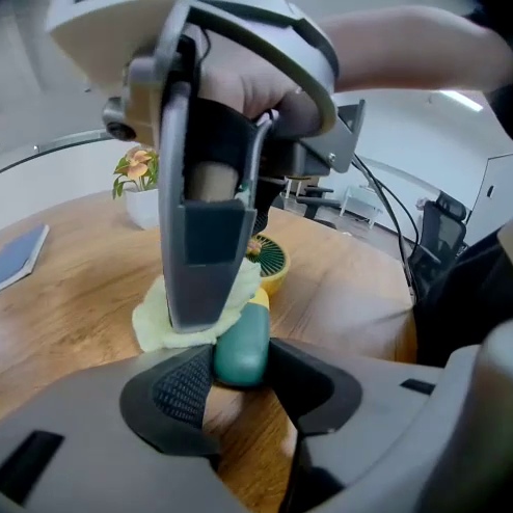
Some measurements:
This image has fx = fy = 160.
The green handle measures 2.9 cm across.
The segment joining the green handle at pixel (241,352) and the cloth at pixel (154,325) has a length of 6.2 cm.
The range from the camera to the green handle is 8.0 cm.
